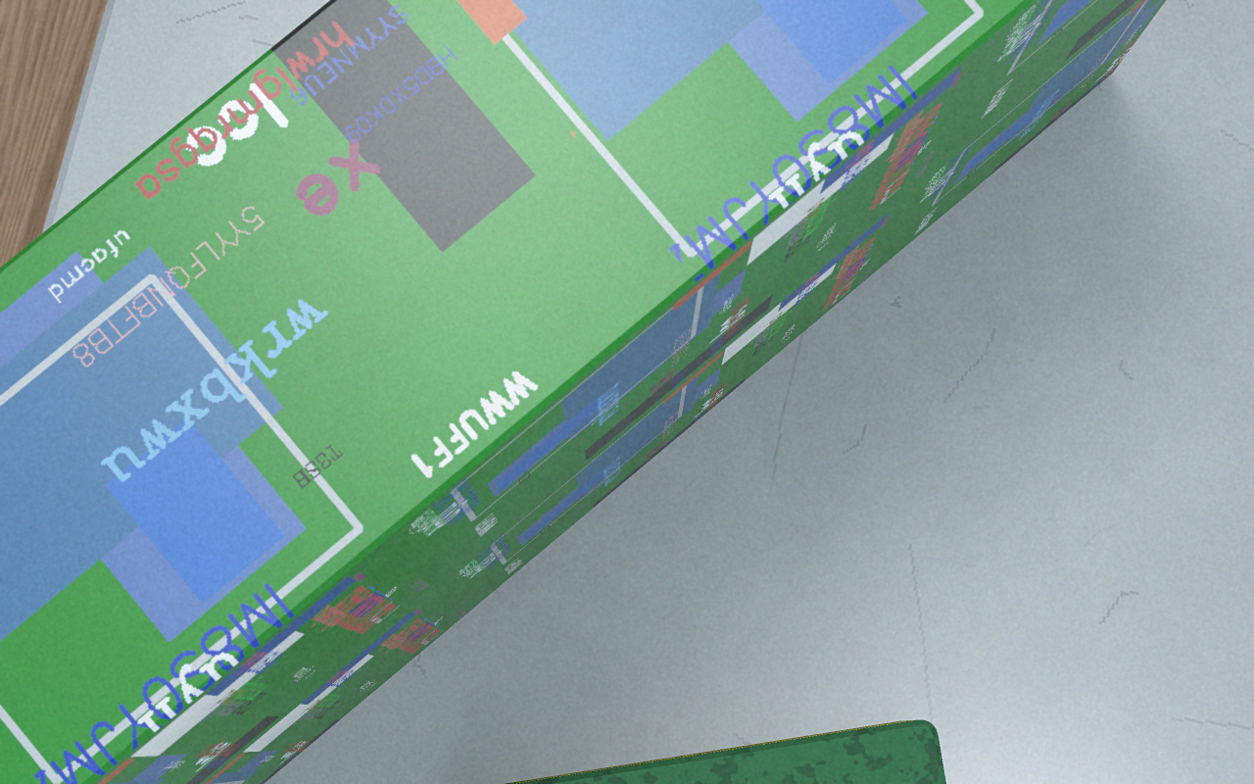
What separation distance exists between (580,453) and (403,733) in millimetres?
125

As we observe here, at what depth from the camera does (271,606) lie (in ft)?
1.125

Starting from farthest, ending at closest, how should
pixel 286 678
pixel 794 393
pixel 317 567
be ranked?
pixel 794 393, pixel 286 678, pixel 317 567

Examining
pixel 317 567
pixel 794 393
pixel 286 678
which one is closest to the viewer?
pixel 317 567

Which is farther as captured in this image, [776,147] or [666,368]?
[666,368]

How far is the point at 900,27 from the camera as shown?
0.352m

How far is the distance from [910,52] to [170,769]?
14.5cm

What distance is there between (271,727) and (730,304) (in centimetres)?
10.8

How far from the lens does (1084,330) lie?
0.543 metres

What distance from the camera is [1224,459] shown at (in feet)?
1.772

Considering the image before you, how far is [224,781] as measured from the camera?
468mm

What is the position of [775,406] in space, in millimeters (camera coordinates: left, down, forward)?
(-29, 3, 541)

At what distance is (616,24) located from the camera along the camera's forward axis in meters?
0.352

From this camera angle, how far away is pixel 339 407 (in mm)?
346

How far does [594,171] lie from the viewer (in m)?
0.350

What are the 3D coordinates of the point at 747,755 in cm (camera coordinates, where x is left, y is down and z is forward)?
(-2.2, 6.5, 49.7)

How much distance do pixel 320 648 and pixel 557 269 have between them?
0.080m

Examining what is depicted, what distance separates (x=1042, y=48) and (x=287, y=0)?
0.631ft

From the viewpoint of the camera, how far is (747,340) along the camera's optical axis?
1.541 feet

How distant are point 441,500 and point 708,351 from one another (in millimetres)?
96

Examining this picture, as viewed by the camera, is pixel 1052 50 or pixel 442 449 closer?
pixel 442 449

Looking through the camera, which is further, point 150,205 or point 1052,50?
point 1052,50

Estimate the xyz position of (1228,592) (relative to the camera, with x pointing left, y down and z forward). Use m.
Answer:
(-0.116, 0.039, 0.537)
